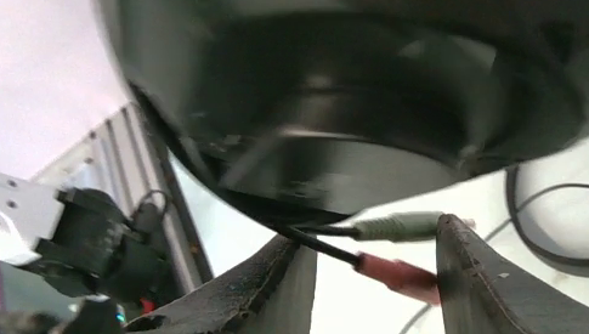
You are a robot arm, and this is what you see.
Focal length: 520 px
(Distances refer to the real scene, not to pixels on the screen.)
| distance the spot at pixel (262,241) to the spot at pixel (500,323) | 49.7 cm |
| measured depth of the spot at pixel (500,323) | 7.0 cm |
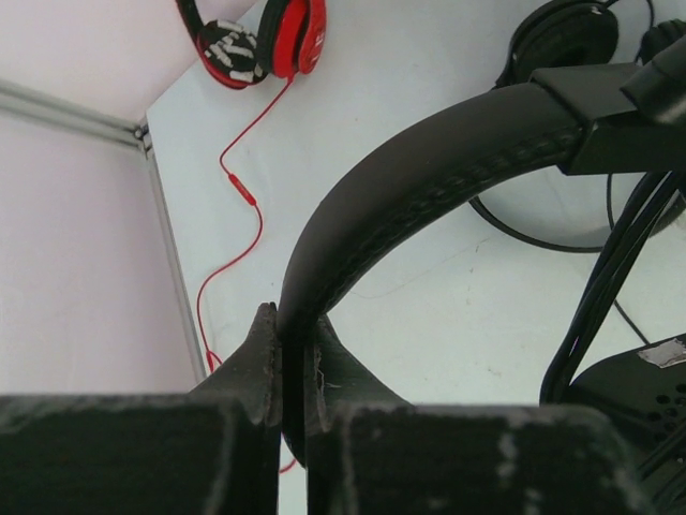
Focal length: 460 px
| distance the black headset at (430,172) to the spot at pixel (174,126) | 62.6 cm |
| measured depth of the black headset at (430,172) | 9.0 cm |
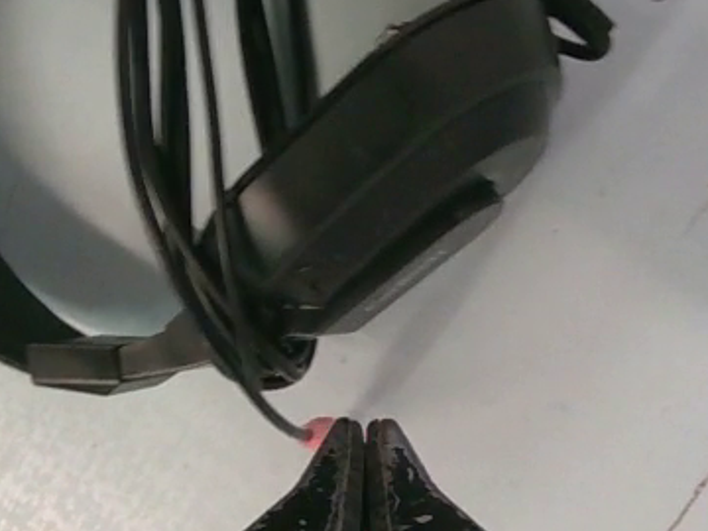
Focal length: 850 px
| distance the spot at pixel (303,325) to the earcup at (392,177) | 4.0 cm |
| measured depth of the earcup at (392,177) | 15.9 cm |
